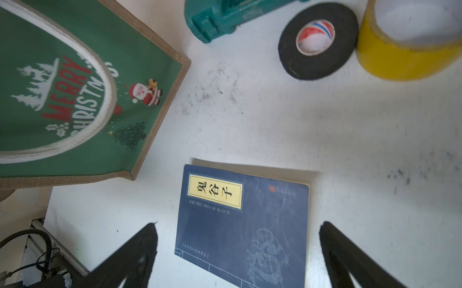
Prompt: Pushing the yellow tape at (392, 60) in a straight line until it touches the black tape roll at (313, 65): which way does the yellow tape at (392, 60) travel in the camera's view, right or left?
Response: Left.

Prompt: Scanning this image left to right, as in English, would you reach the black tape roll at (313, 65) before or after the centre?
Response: After.

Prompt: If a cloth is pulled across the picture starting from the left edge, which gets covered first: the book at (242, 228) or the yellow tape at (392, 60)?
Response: The book.

